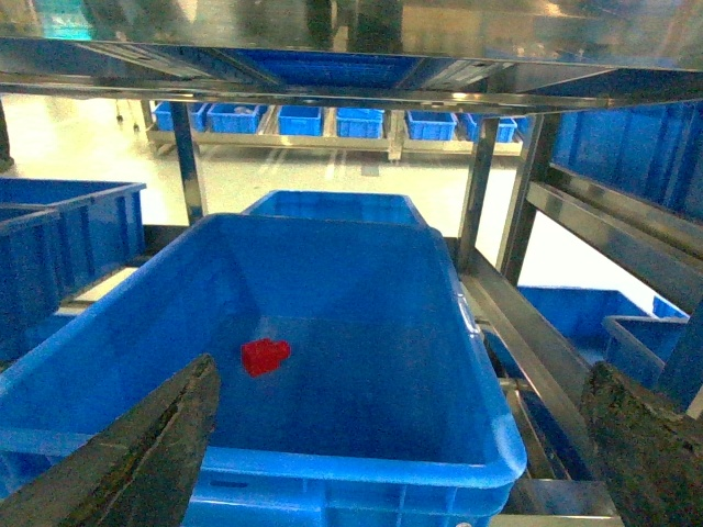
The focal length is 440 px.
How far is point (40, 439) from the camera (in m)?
0.235
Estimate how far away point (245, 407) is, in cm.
51.4
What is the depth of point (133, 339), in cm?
41.2
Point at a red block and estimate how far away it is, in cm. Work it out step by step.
Pixel: (265, 356)
Opposite edges: (241, 363), (290, 346)
Apparent size = sqrt((290 - 241)^2 + (363 - 346)^2) = 52 px
Real size: about 6.6 cm
Depth = focal length * real size / apparent size = 440 * 6.6 / 52 = 55.8 cm
